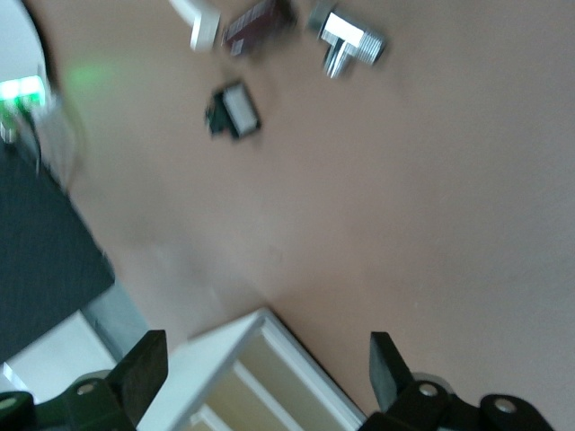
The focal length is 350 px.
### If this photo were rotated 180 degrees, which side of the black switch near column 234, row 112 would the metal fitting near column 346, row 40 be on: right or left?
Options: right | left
left

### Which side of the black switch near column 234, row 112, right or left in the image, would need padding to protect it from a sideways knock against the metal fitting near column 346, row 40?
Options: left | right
right

